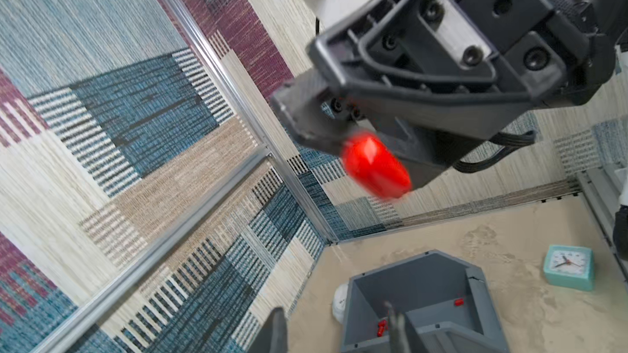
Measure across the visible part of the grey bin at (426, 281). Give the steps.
True size: about 25.9 cm
Opposite edges: (339, 351), (491, 301)
Apparent size = sqrt((491 - 339)^2 + (351 - 301)^2) = 160 px
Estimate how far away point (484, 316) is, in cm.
45.4
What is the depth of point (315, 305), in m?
0.788
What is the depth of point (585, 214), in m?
0.558
